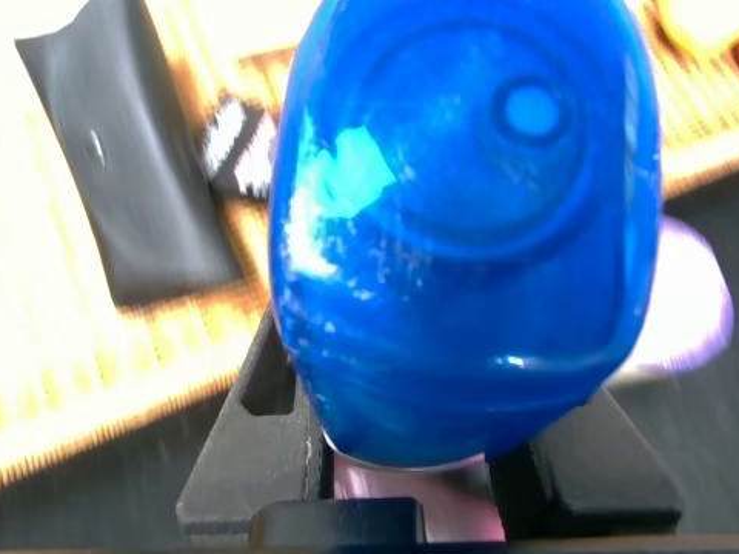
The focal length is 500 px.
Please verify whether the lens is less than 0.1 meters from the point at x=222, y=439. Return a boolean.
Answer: True
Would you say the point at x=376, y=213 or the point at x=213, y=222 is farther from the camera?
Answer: The point at x=213, y=222, I'd say.
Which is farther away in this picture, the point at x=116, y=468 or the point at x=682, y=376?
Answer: The point at x=682, y=376.
